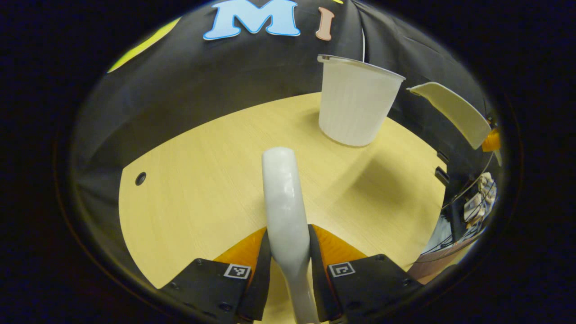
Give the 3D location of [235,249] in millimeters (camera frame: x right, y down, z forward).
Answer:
(-43, 80, 91)

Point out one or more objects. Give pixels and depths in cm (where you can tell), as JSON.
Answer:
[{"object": "white small broom", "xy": [283, 198], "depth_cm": 12.4}, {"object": "raised dustpan", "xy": [455, 112]}, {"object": "bin", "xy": [357, 105], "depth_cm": 25.1}, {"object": "wooden desktop", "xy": [203, 180]}]

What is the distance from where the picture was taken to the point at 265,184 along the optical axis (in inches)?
5.28

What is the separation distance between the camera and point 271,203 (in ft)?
0.405

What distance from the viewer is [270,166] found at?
140 mm

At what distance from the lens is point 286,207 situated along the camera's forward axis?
0.120 metres

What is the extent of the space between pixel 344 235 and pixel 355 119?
10.52 inches

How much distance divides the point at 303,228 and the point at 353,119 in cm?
27.7

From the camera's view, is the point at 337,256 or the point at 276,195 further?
the point at 276,195

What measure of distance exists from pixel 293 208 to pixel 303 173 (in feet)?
0.545

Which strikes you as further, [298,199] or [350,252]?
[298,199]

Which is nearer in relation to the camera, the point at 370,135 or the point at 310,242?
the point at 310,242

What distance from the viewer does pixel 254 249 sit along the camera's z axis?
0.095 metres

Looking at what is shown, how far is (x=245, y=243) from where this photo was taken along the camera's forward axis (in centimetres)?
10.3

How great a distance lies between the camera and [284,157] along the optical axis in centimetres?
14.5

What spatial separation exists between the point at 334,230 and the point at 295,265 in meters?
0.131

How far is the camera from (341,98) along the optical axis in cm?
25.9

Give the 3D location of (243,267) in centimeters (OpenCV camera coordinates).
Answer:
(-2.9, 7.7, 6.6)
